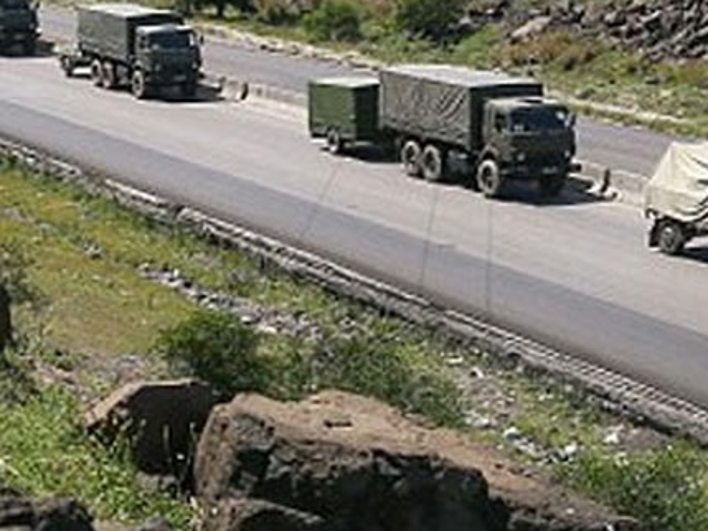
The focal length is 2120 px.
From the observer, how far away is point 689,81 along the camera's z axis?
55335 millimetres

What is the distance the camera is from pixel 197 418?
15.1 metres

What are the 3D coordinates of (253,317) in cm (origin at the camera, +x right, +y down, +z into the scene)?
(-157, 81, 3302)

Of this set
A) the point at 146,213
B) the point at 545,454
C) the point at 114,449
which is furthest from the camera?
the point at 146,213

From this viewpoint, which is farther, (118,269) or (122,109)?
(122,109)

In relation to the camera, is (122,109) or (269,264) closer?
(269,264)

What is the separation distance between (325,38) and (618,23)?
11.0m

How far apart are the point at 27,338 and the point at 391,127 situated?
2095 cm

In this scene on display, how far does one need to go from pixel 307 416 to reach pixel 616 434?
13.5 metres

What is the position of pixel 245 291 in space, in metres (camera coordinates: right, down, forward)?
(-1.80, 0.42, 34.95)

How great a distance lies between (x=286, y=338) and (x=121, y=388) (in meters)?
15.0

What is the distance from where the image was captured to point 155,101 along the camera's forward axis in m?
55.4

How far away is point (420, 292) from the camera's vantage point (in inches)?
1353

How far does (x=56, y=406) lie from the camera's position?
16.5 m

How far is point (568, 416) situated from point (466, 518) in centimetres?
1460

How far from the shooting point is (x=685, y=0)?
5971cm

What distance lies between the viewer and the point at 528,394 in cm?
2892

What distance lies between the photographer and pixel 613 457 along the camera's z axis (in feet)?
84.6

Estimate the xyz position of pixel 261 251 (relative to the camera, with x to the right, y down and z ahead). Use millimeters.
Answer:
(-1613, -244, 36878)

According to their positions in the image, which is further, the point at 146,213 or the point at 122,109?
the point at 122,109

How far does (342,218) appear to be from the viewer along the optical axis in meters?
40.4

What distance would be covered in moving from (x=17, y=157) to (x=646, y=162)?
1378 centimetres

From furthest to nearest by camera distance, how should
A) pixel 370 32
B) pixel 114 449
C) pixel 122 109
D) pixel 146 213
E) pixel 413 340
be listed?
pixel 370 32 → pixel 122 109 → pixel 146 213 → pixel 413 340 → pixel 114 449
